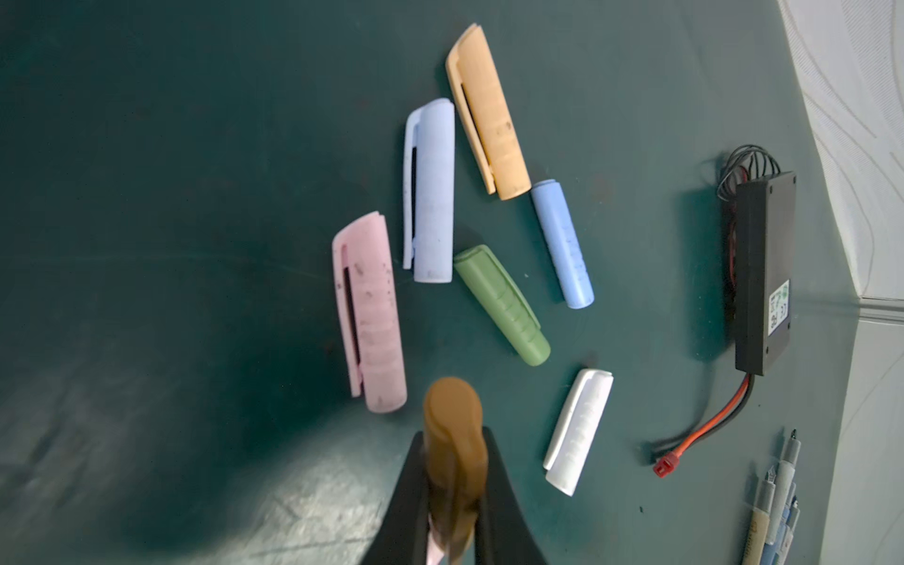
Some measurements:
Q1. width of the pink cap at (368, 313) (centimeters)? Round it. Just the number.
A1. 2

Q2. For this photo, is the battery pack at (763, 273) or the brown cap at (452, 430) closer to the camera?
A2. brown cap

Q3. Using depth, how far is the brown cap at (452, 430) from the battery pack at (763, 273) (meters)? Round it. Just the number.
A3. 0.28

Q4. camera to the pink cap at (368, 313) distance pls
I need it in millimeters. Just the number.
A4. 96

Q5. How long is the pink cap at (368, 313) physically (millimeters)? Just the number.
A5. 56

